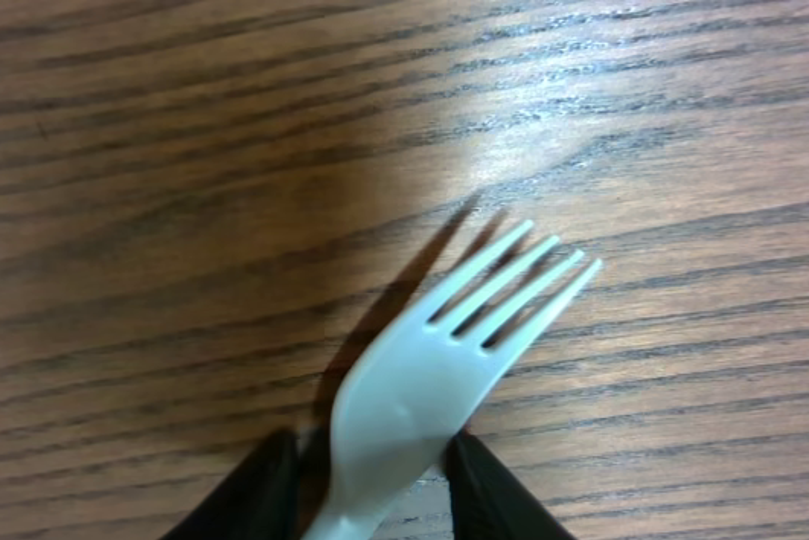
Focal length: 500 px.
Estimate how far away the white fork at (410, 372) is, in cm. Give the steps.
Physical size ≈ 2.3 cm
Edge pixels: (375, 342), (466, 420)
Size in the image = √((466 - 375)² + (420 - 342)²) = 120 px
Distance from the camera = focal length × physical size / size in the image = 500 × 2.3 / 120 = 9.6 cm
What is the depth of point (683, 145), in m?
0.08
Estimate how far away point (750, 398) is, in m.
0.09
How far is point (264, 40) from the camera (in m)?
0.08
